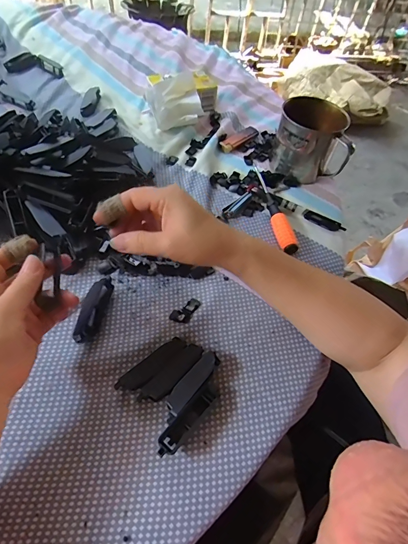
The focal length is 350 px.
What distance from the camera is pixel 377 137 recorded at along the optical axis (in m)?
2.302

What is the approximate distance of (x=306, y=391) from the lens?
1.133ft

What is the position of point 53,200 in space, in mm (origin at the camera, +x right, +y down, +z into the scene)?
(-176, -84, 411)

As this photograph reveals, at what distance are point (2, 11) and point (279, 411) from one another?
997 millimetres

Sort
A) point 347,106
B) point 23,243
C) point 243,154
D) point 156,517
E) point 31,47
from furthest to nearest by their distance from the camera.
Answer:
point 347,106, point 31,47, point 243,154, point 23,243, point 156,517

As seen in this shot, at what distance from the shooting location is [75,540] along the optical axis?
0.846 feet

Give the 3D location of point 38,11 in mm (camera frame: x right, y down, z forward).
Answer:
(-379, -595, 803)

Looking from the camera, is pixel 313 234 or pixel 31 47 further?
pixel 31 47

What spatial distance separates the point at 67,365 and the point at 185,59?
2.241ft

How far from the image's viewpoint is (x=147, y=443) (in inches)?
11.96

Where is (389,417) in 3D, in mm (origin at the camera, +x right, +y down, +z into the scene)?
(172, 135, 325)

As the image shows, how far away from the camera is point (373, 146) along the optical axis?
2.193 m

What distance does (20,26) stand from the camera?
0.751 m

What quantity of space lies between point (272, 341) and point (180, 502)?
0.553ft

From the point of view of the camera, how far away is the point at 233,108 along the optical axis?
2.006ft

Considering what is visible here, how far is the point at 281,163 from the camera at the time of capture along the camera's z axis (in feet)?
1.717

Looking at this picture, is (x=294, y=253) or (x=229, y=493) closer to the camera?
(x=229, y=493)

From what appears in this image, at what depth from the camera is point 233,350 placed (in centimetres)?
36.0

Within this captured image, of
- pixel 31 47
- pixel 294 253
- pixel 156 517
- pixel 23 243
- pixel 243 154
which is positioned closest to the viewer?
pixel 156 517

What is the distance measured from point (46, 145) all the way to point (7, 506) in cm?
37.6

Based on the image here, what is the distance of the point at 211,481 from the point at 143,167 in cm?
39.4

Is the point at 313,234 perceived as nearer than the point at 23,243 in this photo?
No

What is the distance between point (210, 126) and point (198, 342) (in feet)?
1.319
